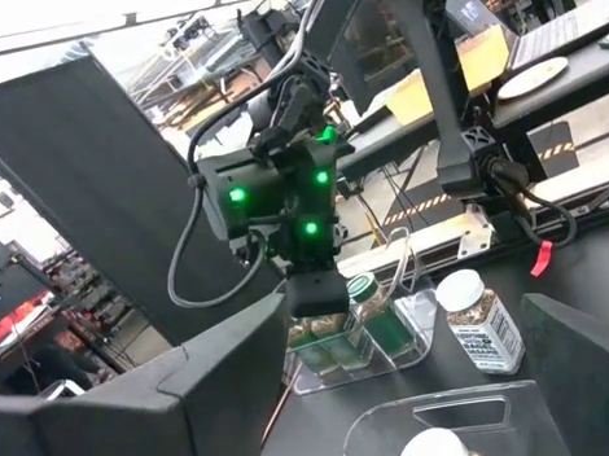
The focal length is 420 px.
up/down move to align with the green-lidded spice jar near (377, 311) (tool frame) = 197 mm down
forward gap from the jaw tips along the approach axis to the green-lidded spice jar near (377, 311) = 341 mm
